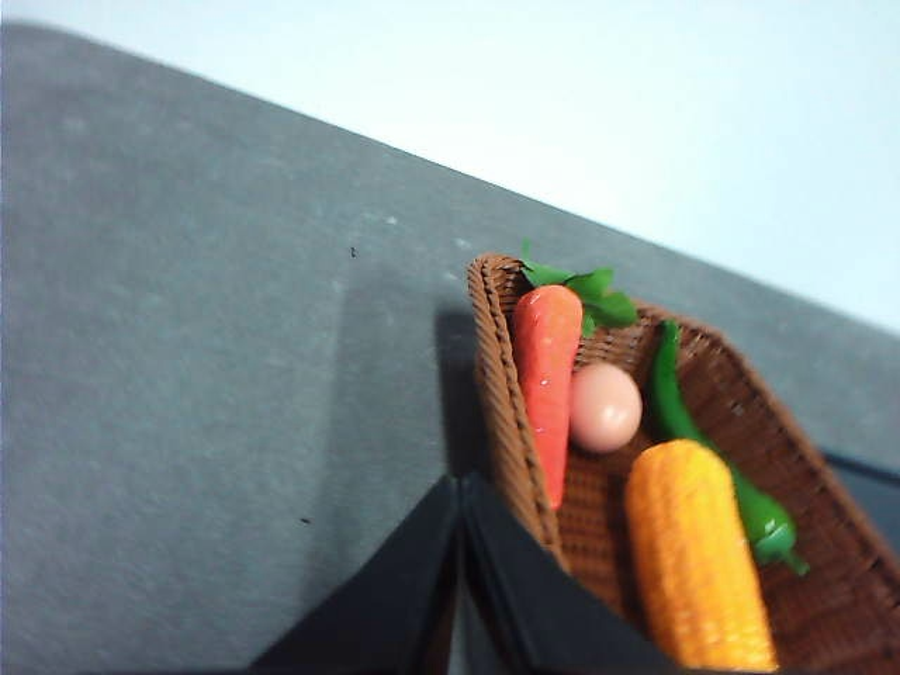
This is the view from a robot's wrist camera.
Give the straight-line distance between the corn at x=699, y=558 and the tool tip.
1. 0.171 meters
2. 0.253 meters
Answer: 1
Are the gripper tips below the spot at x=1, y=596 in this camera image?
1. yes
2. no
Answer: 2
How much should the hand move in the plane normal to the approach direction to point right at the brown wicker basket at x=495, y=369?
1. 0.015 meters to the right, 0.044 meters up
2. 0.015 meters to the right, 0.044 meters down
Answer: 2
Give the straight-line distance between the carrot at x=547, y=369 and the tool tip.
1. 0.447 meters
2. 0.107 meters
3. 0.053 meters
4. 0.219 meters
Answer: 4
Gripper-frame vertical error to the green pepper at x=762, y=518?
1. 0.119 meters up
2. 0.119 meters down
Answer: 2
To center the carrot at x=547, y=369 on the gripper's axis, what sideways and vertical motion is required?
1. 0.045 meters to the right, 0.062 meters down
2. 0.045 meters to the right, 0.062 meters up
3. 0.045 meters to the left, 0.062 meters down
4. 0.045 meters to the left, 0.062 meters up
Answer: 1
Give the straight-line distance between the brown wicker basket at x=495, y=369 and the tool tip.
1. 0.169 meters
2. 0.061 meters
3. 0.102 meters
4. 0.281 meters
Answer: 1
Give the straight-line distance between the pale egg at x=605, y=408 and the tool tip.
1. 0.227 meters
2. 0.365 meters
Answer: 1
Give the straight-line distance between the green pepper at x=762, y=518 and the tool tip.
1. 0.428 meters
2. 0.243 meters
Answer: 2
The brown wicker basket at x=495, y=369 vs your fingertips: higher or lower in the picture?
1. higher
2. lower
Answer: 1
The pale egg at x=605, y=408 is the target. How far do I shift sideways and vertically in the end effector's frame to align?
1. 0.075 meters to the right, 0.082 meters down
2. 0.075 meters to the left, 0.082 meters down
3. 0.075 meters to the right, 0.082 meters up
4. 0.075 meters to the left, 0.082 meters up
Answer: 1
